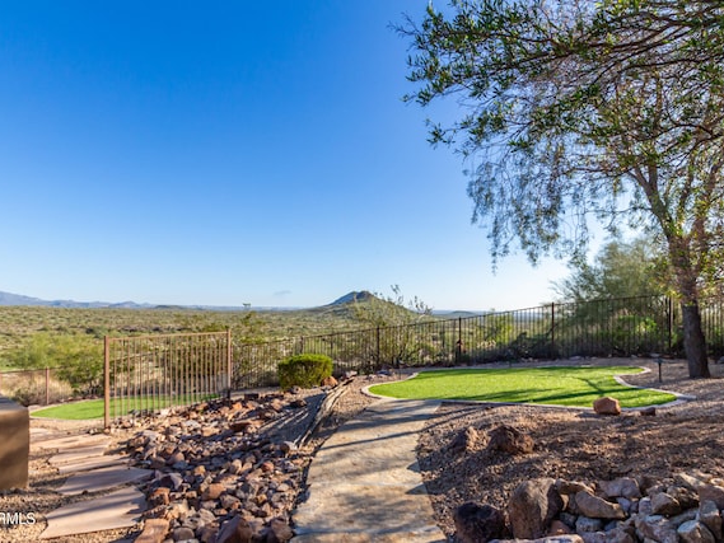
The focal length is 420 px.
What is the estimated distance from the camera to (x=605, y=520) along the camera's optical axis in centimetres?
241

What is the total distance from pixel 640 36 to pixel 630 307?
1131 centimetres

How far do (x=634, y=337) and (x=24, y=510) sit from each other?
43.9 ft

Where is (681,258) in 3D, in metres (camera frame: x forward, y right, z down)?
(4.68, 3.51, -0.14)

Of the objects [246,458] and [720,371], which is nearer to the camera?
[246,458]

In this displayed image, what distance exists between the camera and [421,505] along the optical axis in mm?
3177

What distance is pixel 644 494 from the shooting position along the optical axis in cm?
256

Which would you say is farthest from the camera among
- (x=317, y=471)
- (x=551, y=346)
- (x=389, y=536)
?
(x=551, y=346)

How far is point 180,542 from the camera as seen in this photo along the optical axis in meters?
2.98

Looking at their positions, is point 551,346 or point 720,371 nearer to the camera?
point 720,371

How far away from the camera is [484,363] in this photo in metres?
12.1

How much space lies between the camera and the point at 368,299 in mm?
14601

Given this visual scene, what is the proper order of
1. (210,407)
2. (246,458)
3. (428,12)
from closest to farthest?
(428,12) < (246,458) < (210,407)

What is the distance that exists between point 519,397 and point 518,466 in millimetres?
3186

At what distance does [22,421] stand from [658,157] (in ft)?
21.1

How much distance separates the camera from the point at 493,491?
3149 mm

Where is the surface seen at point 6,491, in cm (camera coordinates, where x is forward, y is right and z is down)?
(429, -371, 230)

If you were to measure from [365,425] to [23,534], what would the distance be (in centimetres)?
346

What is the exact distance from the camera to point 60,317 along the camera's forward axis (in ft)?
126

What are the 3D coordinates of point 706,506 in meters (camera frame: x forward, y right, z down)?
(2.11, 1.71, 1.17)

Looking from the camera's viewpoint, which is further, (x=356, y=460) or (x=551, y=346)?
(x=551, y=346)

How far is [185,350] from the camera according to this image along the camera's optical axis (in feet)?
30.9

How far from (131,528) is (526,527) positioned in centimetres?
313
